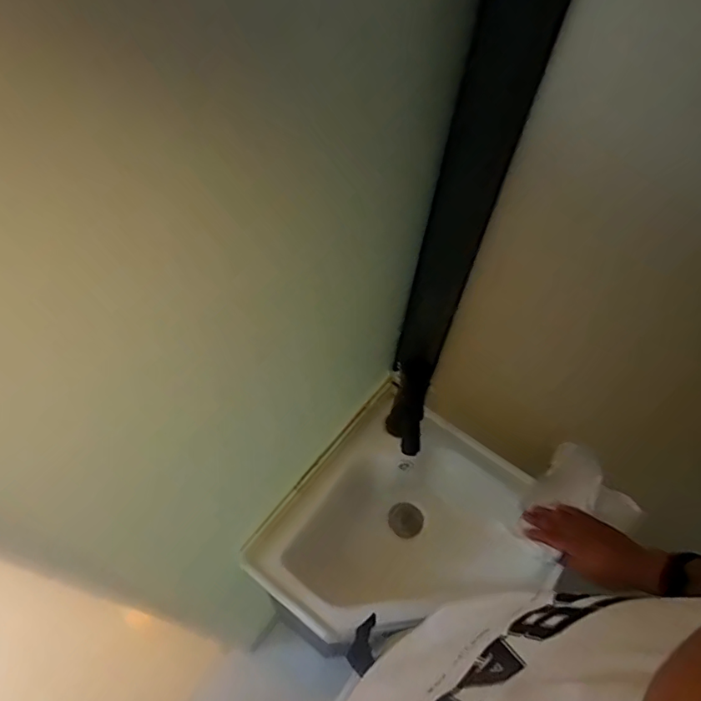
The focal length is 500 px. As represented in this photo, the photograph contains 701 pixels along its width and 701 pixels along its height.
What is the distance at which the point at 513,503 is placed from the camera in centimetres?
78.3

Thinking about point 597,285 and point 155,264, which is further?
point 155,264

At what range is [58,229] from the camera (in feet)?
2.180

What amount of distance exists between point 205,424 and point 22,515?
264 millimetres

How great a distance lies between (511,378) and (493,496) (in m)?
0.189

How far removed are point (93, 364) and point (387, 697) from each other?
0.578 meters

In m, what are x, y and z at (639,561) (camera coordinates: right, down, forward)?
(0.387, 0.282, 0.673)

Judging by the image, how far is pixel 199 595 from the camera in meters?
0.817

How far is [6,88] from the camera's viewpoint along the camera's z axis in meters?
0.577

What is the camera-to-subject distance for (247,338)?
0.793 meters

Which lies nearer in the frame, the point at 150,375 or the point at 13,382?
the point at 13,382

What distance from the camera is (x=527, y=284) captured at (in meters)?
0.676

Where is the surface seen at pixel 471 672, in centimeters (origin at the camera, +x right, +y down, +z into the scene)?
(8.2, 21.7, 34.0)

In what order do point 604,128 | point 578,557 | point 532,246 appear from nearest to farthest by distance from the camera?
1. point 604,128
2. point 532,246
3. point 578,557

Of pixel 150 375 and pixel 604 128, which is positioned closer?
pixel 604 128

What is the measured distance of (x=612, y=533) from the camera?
0.713m

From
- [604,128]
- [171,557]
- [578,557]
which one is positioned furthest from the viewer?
[171,557]

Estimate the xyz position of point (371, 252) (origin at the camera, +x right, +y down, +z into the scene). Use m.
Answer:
(0.029, -0.133, 0.682)

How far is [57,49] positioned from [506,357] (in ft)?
2.319

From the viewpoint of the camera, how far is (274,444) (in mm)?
839

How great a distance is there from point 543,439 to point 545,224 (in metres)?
0.409

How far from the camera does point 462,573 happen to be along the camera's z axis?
79.2 centimetres

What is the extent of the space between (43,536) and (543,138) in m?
0.780
